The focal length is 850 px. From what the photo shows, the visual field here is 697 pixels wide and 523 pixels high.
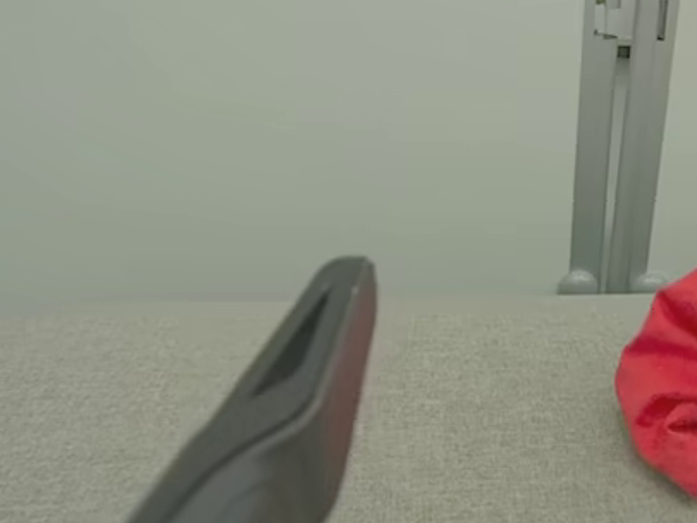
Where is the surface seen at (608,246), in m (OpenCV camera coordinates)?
(0.248, -0.015, 0.779)

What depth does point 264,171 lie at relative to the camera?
77.7cm

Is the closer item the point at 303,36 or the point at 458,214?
the point at 303,36

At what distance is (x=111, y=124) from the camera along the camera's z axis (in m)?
0.77

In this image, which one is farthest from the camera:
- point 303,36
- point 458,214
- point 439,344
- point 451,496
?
point 458,214

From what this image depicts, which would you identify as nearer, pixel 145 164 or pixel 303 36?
pixel 303 36

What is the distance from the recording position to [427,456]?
34.5 cm

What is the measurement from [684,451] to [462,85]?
485mm

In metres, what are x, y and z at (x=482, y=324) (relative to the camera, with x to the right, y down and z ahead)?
(0.073, 0.034, 0.456)

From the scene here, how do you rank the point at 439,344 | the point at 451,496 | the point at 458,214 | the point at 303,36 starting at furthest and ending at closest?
1. the point at 458,214
2. the point at 303,36
3. the point at 439,344
4. the point at 451,496

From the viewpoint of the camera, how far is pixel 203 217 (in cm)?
80.0

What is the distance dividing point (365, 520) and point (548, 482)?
0.234 feet

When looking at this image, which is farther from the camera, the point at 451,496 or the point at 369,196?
the point at 369,196

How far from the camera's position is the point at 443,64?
72.2 cm

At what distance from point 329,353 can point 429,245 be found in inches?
27.99

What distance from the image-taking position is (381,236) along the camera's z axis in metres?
0.79

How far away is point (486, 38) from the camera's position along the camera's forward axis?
0.71 meters

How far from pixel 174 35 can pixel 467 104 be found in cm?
25.1

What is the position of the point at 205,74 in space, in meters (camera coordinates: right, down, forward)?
(-0.118, -0.160, 0.745)

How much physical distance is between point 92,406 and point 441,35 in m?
0.45

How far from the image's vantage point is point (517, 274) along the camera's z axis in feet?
2.63

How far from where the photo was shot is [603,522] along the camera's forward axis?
11.75 inches

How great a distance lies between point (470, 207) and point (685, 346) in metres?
0.46
